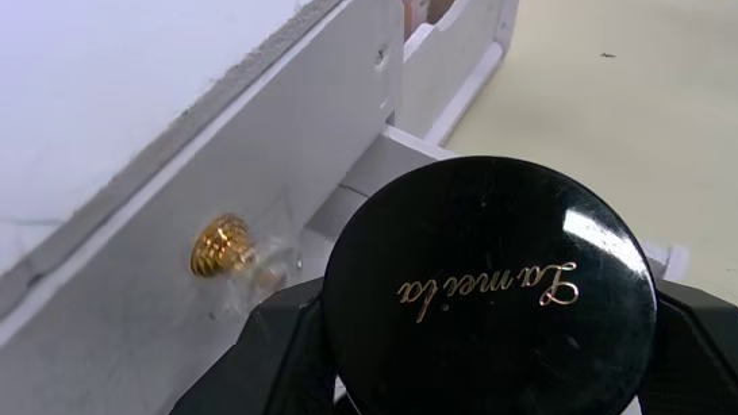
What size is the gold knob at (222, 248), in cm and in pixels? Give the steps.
Physical size ≈ 1.4 cm
Edges: (197, 275), (246, 225)
Apparent size = √((246 − 197)² + (275 − 225)²) = 70 px
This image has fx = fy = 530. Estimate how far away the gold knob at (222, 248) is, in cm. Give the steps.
Distance = focal length × physical size ÷ apparent size = 530 × 1.4 ÷ 70 = 10.6 cm
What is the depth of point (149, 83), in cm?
9.3
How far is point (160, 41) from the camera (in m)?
0.098
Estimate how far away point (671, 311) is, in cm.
7.8
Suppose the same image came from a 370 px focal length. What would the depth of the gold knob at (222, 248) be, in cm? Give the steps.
Distance = focal length × physical size ÷ apparent size = 370 × 1.4 ÷ 70 = 7.4 cm
